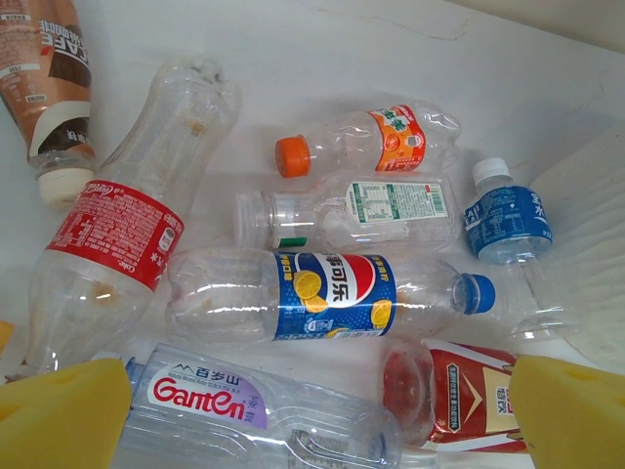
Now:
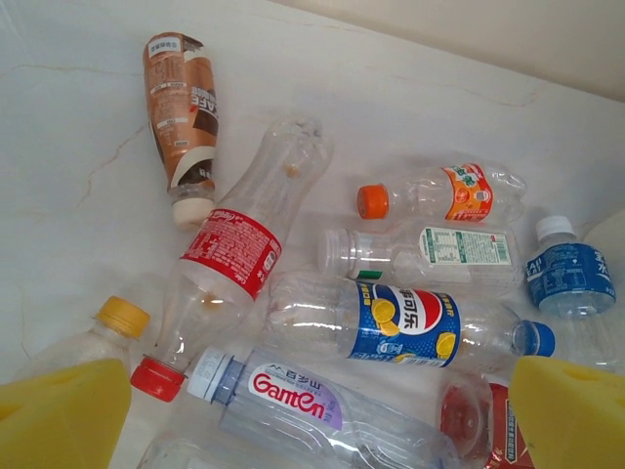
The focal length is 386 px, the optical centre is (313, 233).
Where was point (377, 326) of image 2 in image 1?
[301, 303]
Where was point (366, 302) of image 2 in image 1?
[287, 277]
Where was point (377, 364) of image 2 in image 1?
[308, 342]
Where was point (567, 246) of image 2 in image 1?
[504, 190]
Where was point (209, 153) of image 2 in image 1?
[79, 110]
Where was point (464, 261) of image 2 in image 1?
[397, 217]
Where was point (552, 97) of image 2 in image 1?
[484, 29]
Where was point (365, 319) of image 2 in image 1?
[287, 296]
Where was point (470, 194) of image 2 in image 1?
[400, 140]
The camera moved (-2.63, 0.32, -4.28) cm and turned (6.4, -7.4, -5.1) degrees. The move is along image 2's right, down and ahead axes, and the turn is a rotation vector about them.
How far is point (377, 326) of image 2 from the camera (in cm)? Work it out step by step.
Same point in image 1: (301, 303)
Lens distortion: small
Without the rotation = (301, 303) rotated by (-6.4, 7.4, 5.1) degrees = (343, 350)
Parallax in x = 343 − 377 = -34 px
Pixels from centre = 343 − 313 = 30 px
Depth = (focal length × move right − pixels from centre × move ahead) ÷ parallax = (386 × (-2.63) − 30 × (-4.28)) ÷ (-34) = (-1015.18 − (-128.4)) ÷ (-34) = -886.78 ÷ (-34) = 26.1 cm
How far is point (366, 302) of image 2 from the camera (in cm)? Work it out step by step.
Same point in image 1: (287, 277)
Lens distortion: small
Without the rotation = (287, 277) rotated by (-6.4, 7.4, 5.1) degrees = (331, 321)
Parallax in x = 331 − 366 = -35 px
Pixels from centre = 331 − 313 = 18 px
Depth = (focal length × move right − pixels from centre × move ahead) ÷ parallax = (386 × (-2.63) − 18 × (-4.28)) ÷ (-35) = (-1015.18 − (-77.04)) ÷ (-35) = -938.14 ÷ (-35) = 26.8 cm
